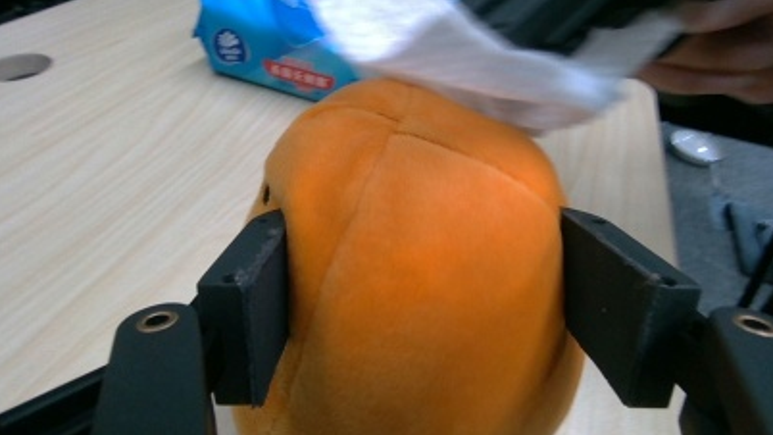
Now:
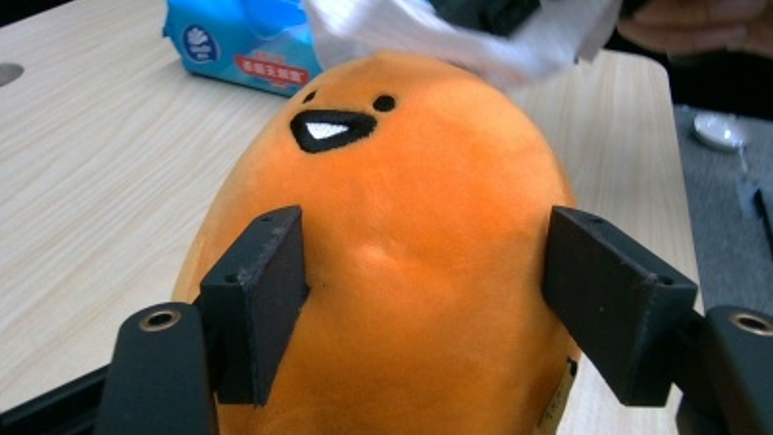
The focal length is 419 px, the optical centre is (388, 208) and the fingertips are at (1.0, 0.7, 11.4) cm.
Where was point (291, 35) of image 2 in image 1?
[321, 44]
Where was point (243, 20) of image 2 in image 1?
[275, 27]
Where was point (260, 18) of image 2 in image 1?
[292, 26]
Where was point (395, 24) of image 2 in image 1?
[442, 47]
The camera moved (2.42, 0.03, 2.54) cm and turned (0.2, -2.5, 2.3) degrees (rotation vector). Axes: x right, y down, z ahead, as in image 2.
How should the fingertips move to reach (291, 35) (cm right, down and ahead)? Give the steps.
In image 1: (321, 44)
Lens distortion: small
Corrected for the turn = (321, 44) rotated by (-0.2, 2.5, -2.3) degrees = (333, 49)
Parallax in x = 333 - 291 = 42 px
Pixels from centre = 333 - 388 = -55 px
Depth = (focal length * move right - pixels from centre * move ahead) / parallax = (419 * 2.42 - (-55) * 2.54) / 42 = (1013.98 - (-139.7)) / 42 = 1153.68 / 42 = 27.5 cm
Right of the camera = (x - centre x) * depth / focal length = (291 - 388) * 27.5 / 419 = -6.4 cm
Down from the camera = (y - centre y) * depth / focal length = (35 - 208) * 27.5 / 419 = -11.4 cm
Offset = (right, down, depth) - fingertips = (-6.4, -11.4, 27.5) - (1.0, 0.7, 11.4) = (-7.4, -12.1, 16.1) cm
Would closing now pinch that exact spot? no
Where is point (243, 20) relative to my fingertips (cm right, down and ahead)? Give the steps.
In image 1: (275, 27)
Lens distortion: small
Corrected for the turn = (275, 27) rotated by (-0.2, 2.5, -2.3) degrees = (288, 35)
Parallax in x = 288 - 243 = 45 px
Pixels from centre = 288 - 388 = -100 px
Depth = (focal length * move right - pixels from centre * move ahead) / parallax = (419 * 2.42 - (-100) * 2.54) / 45 = (1013.98 - (-254)) / 45 = 1267.98 / 45 = 28.2 cm
Right of the camera ≈ -9.9 cm
Down from the camera ≈ -12.8 cm
Offset = (right, down, depth) - fingertips = (-9.9, -12.8, 28.2) - (1.0, 0.7, 11.4) = (-10.9, -13.5, 16.8) cm
Would closing now pinch that exact spot? no
